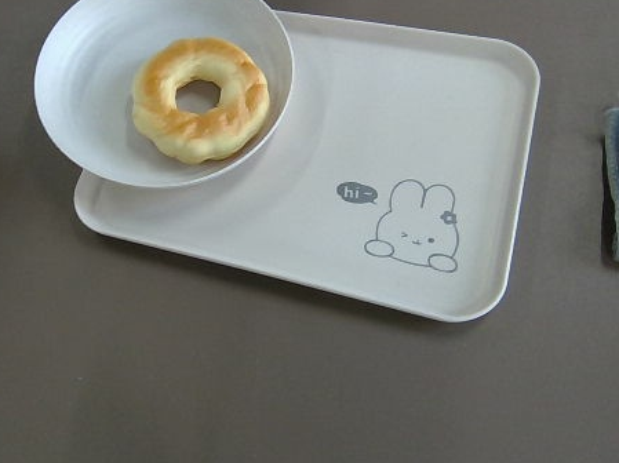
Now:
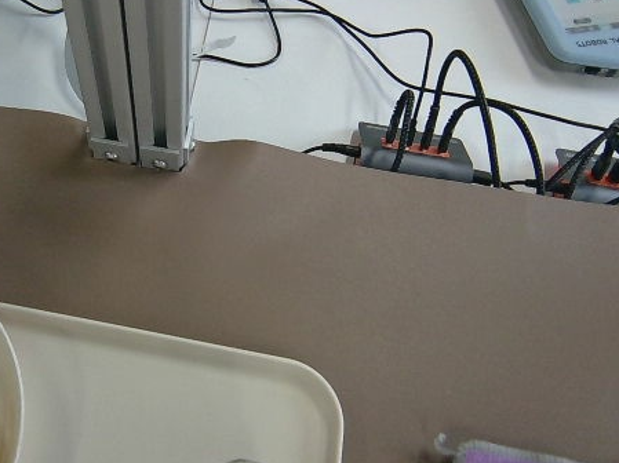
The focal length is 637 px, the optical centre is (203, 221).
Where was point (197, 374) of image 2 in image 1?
[419, 55]
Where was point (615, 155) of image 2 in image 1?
out of view
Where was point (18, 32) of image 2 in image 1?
out of view
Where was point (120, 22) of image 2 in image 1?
out of view
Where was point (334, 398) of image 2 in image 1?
[533, 64]
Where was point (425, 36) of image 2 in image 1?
out of view
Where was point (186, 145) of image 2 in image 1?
out of view
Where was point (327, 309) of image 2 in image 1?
[528, 12]
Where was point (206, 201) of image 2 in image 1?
out of view
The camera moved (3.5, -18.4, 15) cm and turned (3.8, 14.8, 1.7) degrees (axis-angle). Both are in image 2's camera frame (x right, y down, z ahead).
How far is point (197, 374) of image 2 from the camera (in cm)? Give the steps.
Same point in image 1: (419, 55)
Lens distortion: small
Corrected for the turn = (419, 55) rotated by (-3.8, -14.8, -1.7) degrees = (241, 103)
Shift in y = 103 - 374 = -271 px
Pixels from centre = 103 - 221 = -118 px
Depth = (focal length * move down - pixels from centre * move ahead) / shift = (637 * (-18.4) - (-118) * 15) / (-271) = (-11720.8 - (-1770)) / (-271) = -9950.8 / (-271) = 36.7 cm
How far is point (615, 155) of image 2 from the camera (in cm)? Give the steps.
Same point in image 1: out of view, so can't triangulate
Depth by eye ~ 50.5 cm
